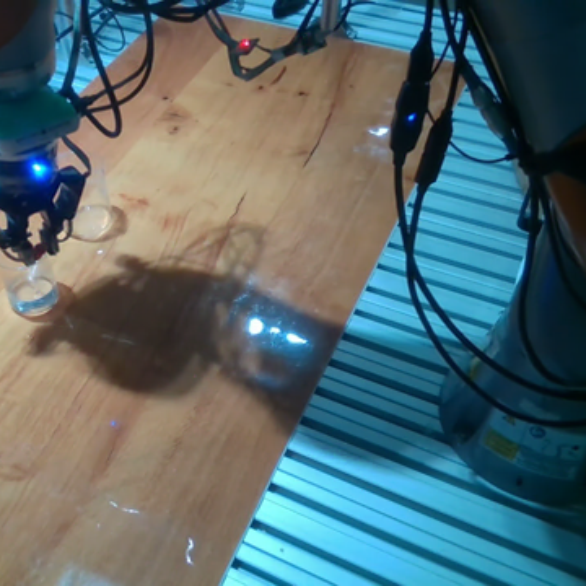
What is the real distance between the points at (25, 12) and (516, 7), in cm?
38.7
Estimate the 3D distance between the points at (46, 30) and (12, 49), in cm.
3.7
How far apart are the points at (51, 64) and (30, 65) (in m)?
0.03
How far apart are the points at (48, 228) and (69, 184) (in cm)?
6.2
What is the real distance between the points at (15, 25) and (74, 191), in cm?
25.3
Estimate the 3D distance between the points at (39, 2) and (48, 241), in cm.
33.3
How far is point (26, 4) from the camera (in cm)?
62.0
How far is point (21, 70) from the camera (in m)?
0.67
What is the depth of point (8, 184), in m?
0.78
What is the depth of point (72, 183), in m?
0.85
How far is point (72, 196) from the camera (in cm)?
86.0
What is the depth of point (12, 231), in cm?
85.7
